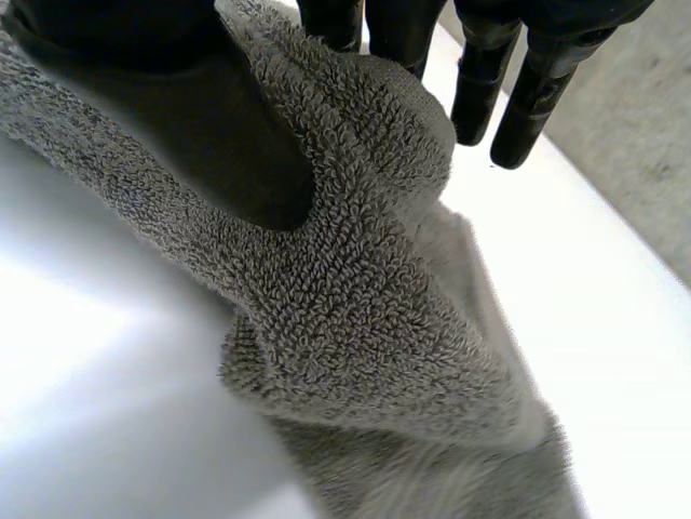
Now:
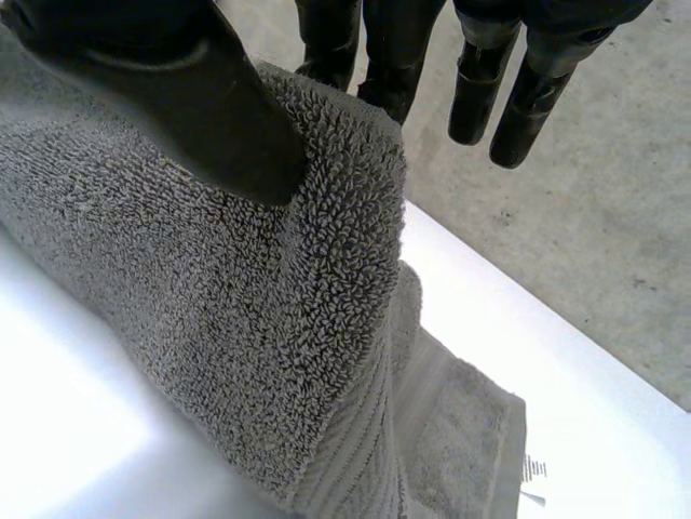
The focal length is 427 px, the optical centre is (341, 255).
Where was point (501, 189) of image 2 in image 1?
[666, 134]
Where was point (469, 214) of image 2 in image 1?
[613, 159]
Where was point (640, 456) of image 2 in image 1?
out of view
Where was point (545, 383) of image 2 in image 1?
[657, 372]
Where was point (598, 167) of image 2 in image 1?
out of view
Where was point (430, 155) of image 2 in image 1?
[582, 79]
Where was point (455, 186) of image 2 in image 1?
[604, 122]
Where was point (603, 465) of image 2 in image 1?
out of view
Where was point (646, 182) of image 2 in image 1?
out of view
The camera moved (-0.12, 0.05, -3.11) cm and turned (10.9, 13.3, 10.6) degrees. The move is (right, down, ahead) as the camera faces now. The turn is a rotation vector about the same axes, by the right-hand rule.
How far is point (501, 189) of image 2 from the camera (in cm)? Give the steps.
In image 1: (666, 134)
Lens distortion: small
Corrected for the turn = (666, 134) rotated by (-10.9, -13.3, -10.6) degrees = (506, 188)
Shift in x = 506 - 501 = 5 px, too small to triangulate
Estimated depth: about 67.8 cm
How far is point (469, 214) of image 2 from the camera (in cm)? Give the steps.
In image 1: (613, 159)
Lens distortion: small
Corrected for the turn = (613, 159) rotated by (-10.9, -13.3, -10.6) degrees = (472, 214)
Shift in x = 472 - 469 = 3 px, too small to triangulate
Estimated depth: about 71.2 cm
